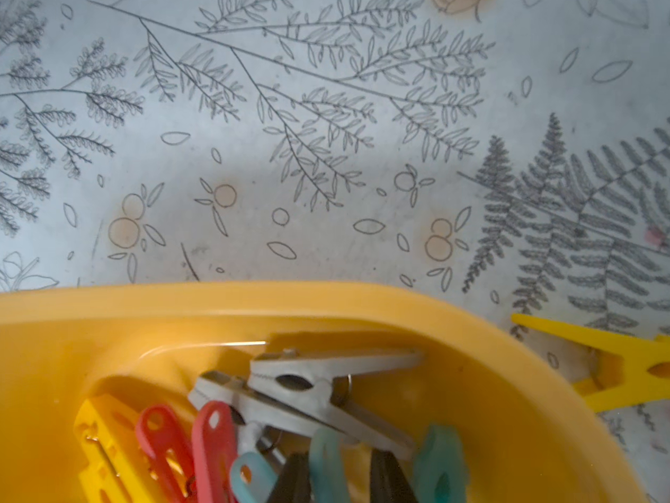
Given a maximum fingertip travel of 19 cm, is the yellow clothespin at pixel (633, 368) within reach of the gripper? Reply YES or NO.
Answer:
YES
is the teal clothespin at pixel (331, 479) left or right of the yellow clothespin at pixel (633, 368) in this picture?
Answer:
Left
